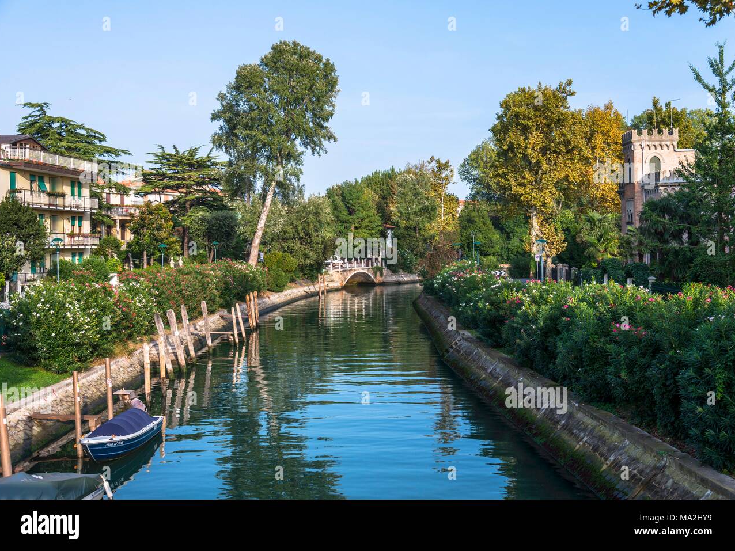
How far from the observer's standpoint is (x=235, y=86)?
69.7m

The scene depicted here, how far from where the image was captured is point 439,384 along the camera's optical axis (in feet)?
106

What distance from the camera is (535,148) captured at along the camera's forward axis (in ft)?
219

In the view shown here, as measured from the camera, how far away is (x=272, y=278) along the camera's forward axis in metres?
76.0

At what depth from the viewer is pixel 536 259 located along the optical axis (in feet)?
216

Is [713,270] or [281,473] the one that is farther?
[713,270]

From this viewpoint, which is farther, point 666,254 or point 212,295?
point 212,295

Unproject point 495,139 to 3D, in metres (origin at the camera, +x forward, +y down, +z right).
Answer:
(71.71, -13.45, 12.68)

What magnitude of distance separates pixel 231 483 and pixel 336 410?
9.11 meters

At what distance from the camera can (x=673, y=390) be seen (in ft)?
50.5

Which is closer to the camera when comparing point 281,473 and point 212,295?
point 281,473

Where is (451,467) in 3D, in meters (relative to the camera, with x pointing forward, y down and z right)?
(19.50, 5.18, 2.27)

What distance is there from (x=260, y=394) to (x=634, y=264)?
27018 mm

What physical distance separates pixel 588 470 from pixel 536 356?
785cm

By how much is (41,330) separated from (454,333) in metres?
22.6

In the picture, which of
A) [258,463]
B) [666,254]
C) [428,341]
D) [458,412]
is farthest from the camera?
[428,341]

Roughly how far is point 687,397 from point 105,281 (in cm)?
3282

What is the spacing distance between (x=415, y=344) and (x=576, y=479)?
27645mm

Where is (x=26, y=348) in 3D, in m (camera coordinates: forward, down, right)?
(26.12, 2.64, -12.29)

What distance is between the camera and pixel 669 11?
60.4 ft

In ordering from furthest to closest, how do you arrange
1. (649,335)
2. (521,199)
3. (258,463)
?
1. (521,199)
2. (258,463)
3. (649,335)

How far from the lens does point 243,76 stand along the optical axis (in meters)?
68.2
